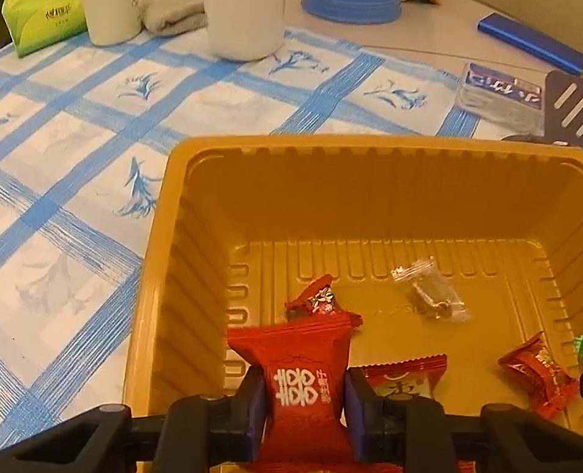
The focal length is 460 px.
camera-to-surface at column 460, row 282 minus camera-to-large candy at column 303, row 399, in centimetres? Number only. Answer: 13.6
camera-to-cup at column 245, row 14 minus camera-to-table at column 12, row 197, in centimetres? Number only. Answer: 7.8
camera-to-surface at column 482, row 89 minus camera-to-surface at column 541, row 212, in centimetres? Number only. Answer: 9.4
camera-to-surface at column 568, row 40 minus camera-to-surface at column 508, row 238, in centimetres? Number only. Answer: 56.2
Depth estimate for the surface at column 160, row 470, please. [centimetres] Number only. Answer: 6.8
